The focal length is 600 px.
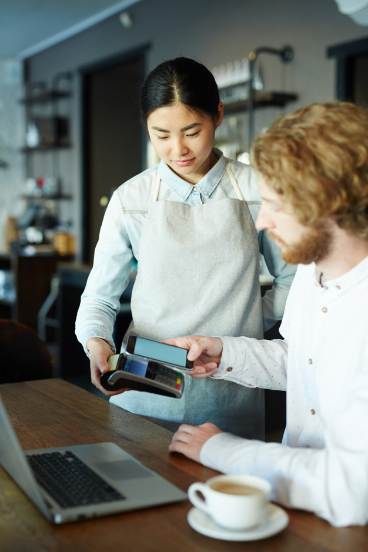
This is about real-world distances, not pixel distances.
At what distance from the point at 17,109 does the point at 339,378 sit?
7088 mm

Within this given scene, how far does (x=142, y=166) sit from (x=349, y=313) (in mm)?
4478

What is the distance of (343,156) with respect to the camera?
3.19 feet

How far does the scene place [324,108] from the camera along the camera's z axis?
1.03m

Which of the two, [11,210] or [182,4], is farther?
[11,210]

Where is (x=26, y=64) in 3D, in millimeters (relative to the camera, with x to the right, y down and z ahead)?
(-1918, -2572, 7293)

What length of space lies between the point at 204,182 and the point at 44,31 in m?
5.51

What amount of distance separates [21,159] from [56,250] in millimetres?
1939

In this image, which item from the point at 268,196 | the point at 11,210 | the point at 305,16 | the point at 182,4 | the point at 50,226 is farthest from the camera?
the point at 11,210

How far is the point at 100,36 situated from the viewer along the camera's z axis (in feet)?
19.3

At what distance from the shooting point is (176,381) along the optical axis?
125cm

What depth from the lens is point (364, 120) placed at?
1014 mm

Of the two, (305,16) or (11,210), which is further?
(11,210)

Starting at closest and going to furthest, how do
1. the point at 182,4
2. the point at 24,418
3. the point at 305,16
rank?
the point at 24,418, the point at 305,16, the point at 182,4

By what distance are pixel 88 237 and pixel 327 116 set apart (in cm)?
540

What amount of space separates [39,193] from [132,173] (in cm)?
120

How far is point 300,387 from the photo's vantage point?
4.12 feet

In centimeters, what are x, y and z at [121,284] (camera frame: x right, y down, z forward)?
(-17, 2, 165)

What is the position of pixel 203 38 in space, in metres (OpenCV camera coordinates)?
(0.15, -1.86, 4.71)

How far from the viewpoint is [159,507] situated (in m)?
0.92

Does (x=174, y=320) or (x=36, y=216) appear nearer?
(x=174, y=320)

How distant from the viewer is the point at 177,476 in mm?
1042

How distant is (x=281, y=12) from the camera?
403 centimetres
